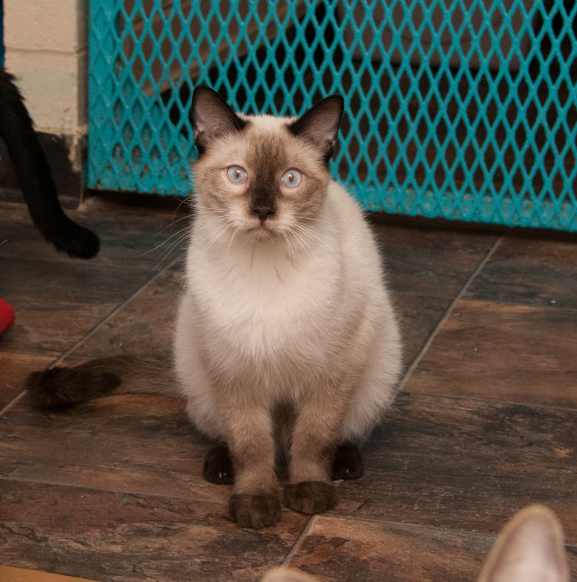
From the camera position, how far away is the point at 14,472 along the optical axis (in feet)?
6.72

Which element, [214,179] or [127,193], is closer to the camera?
[214,179]

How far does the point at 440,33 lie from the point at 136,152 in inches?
68.2

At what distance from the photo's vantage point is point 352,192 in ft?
13.2

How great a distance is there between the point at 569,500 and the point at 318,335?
0.79m

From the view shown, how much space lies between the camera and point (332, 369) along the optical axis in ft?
6.45

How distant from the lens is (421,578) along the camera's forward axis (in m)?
1.68

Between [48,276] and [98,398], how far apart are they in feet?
3.51

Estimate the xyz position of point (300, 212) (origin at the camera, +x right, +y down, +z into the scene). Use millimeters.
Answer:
(29, -193, 1866)

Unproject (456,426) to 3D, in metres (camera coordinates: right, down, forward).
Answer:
(0.52, 0.42, 2.34)

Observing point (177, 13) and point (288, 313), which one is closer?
point (288, 313)

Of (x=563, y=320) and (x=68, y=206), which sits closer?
(x=563, y=320)

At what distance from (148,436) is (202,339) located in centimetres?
47

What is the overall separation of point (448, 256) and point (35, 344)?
2.01 metres

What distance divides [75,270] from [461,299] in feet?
5.65

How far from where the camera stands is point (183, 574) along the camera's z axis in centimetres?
167

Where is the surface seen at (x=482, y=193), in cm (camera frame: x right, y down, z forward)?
(100, -50, 390)

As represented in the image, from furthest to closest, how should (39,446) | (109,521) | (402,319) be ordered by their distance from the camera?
1. (402,319)
2. (39,446)
3. (109,521)

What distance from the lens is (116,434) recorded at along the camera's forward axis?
2.27 m

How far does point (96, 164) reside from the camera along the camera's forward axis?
13.4 feet

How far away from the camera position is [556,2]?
3.70 metres

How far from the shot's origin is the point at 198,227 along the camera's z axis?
2.00m

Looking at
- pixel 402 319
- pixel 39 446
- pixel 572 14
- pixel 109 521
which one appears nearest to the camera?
pixel 109 521
